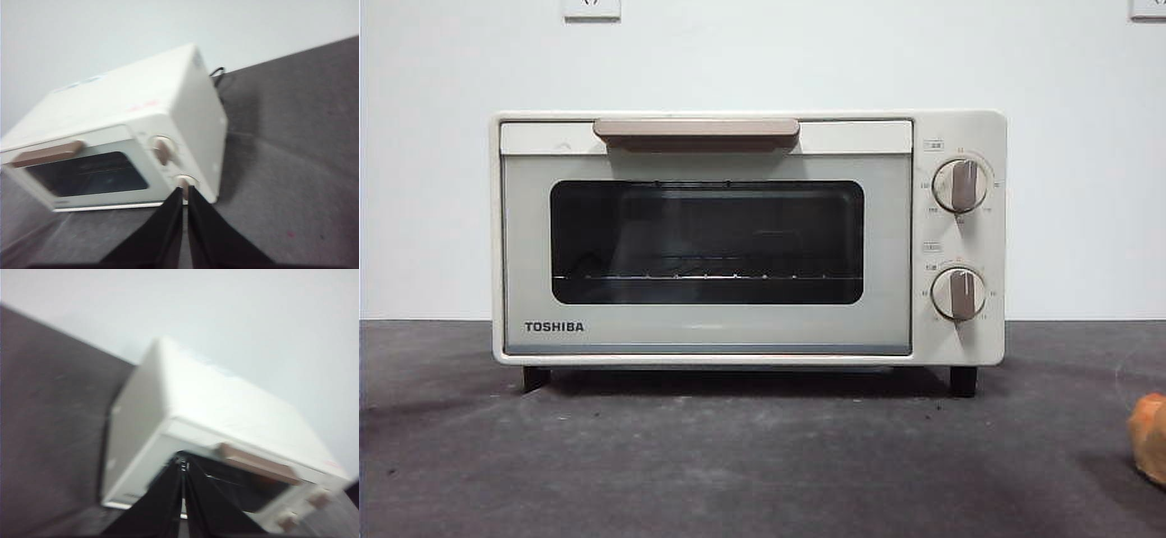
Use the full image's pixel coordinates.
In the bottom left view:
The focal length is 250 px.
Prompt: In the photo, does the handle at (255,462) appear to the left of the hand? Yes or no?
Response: no

